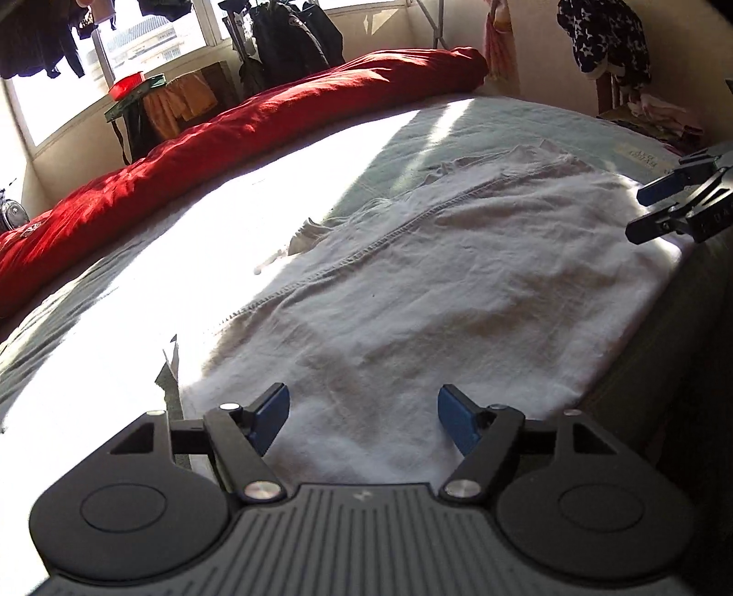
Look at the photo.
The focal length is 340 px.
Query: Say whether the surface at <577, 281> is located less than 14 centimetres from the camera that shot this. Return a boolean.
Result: False
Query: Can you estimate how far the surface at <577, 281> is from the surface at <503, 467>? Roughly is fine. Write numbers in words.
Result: Nineteen centimetres
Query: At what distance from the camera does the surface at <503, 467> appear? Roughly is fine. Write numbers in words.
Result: Seven centimetres
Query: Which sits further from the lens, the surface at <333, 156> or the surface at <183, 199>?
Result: The surface at <183, 199>
